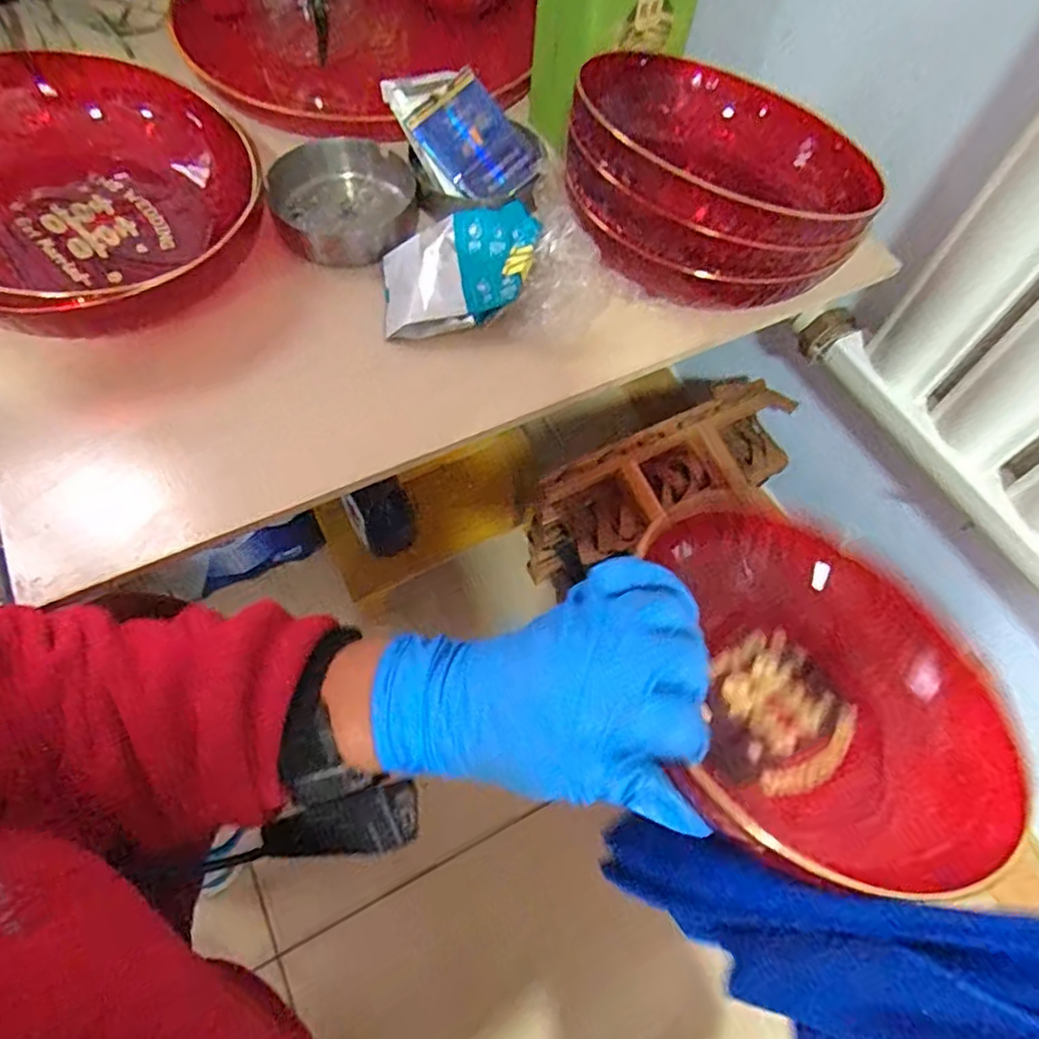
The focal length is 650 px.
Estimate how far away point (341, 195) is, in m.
0.443
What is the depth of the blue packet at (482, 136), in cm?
45.3
